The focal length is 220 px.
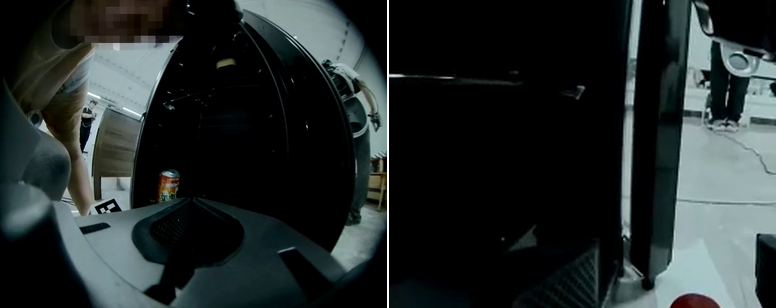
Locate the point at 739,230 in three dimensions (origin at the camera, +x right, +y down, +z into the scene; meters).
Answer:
(0.324, 0.184, 0.401)

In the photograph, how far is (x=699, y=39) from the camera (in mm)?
2796

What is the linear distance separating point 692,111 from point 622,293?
2939 millimetres

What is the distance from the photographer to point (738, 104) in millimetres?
1732

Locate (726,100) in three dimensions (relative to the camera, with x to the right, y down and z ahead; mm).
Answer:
(1342, -516, 1792)

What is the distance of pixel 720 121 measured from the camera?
5.995 ft

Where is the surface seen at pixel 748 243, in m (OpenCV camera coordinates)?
(0.310, 0.198, 0.354)

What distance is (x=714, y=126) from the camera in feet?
6.076

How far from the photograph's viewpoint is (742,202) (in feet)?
1.682

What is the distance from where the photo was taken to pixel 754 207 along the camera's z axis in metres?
0.471

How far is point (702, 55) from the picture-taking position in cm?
279.4

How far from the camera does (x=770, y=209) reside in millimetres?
447

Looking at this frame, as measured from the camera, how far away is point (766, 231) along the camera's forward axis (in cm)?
37.1

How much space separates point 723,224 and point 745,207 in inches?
4.74
